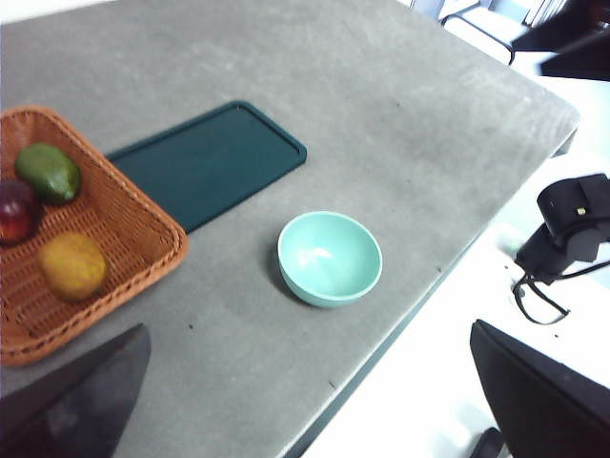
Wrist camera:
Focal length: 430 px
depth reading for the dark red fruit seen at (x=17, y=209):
43 cm
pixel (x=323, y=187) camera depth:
62 cm
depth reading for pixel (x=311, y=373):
45 cm
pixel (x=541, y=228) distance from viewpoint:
56 cm
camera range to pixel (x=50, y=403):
8 cm
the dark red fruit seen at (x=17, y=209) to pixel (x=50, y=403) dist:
43 cm
